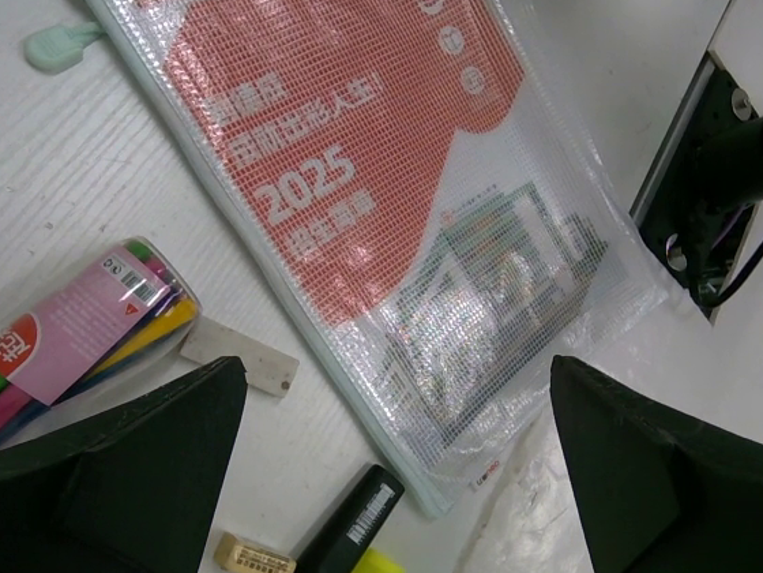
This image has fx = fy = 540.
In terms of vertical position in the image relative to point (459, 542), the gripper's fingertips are further up.
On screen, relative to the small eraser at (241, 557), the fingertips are higher.
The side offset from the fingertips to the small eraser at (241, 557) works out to 72 mm to the left.
